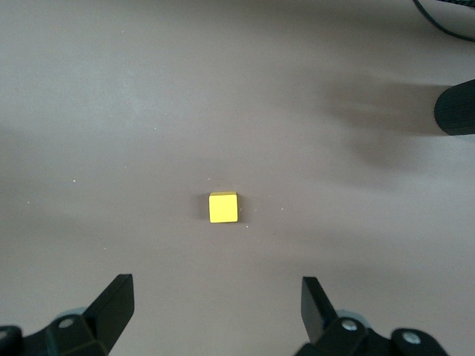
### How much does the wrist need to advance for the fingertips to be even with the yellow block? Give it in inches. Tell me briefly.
13.9 inches more.

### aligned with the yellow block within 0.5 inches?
No.

